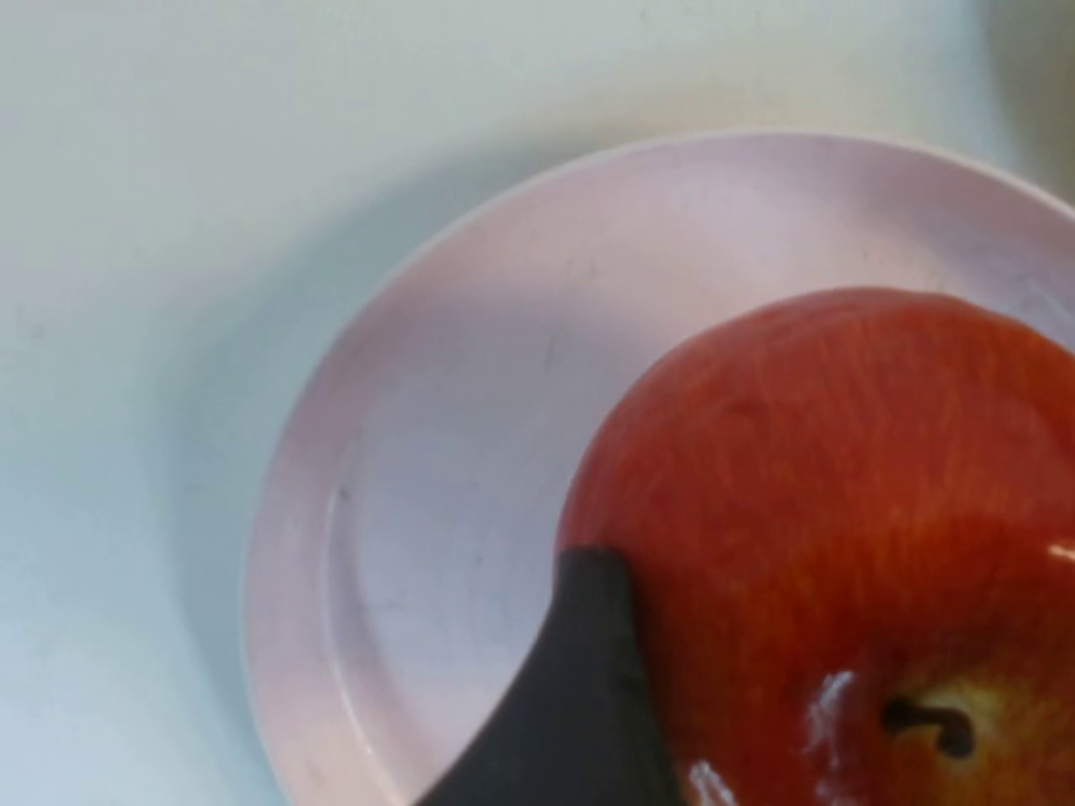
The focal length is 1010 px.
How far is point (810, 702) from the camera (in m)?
0.10
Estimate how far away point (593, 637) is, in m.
0.09
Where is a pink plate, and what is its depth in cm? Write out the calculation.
Position in the image: (437, 455)
Edges: (244, 641), (952, 158)
Size in pixels = √((952 - 244)² + (641 - 158)²) = 857 px
Real size ≈ 15.6 cm
Depth = focal length × real size / size in pixels = 1010 × 15.6 / 857 = 18.4 cm
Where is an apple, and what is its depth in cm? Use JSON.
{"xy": [839, 469], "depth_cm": 9.9}
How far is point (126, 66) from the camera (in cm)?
19.2
